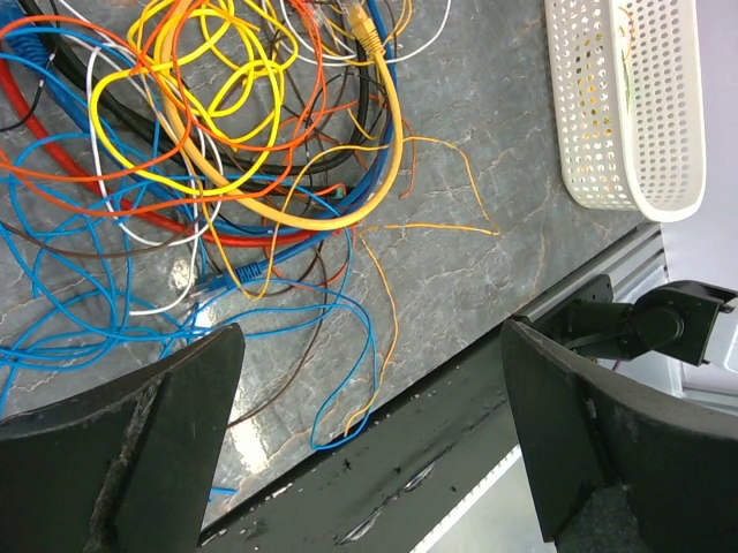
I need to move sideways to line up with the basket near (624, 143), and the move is 242 millimeters right.
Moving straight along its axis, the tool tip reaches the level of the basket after 294 millimeters.
